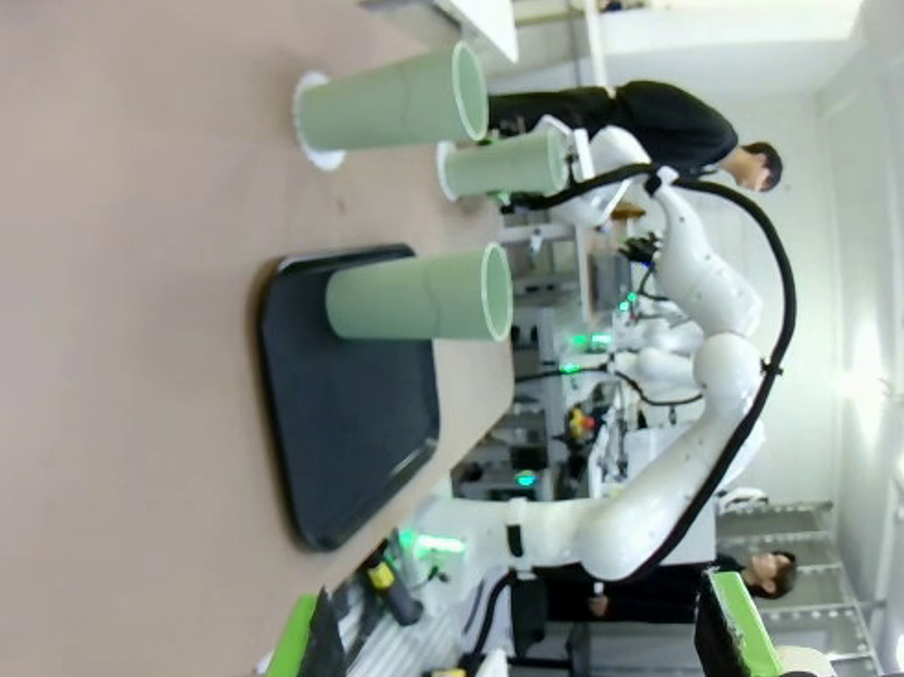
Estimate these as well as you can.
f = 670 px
To grasp the cup at [440, 296], the gripper must open about 7 centimeters.
The longest side of the cup at [440, 296] is approximately 17 centimeters.
